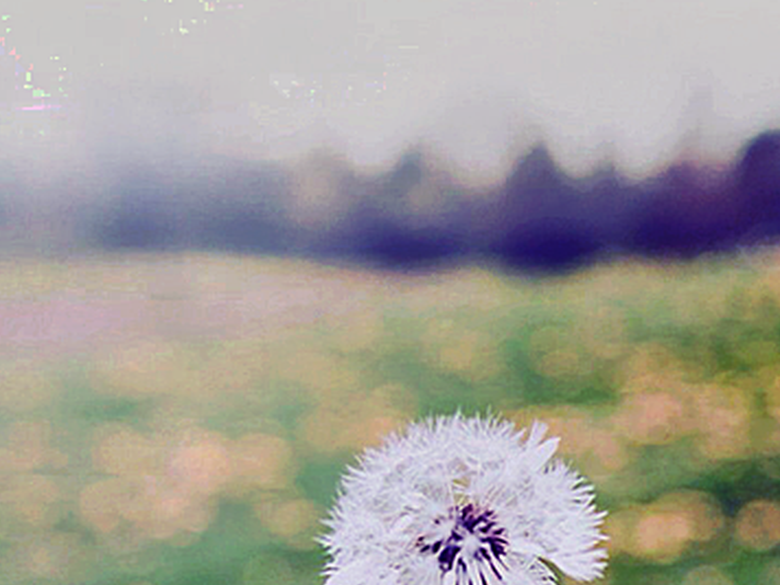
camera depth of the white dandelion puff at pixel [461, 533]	227 millimetres.
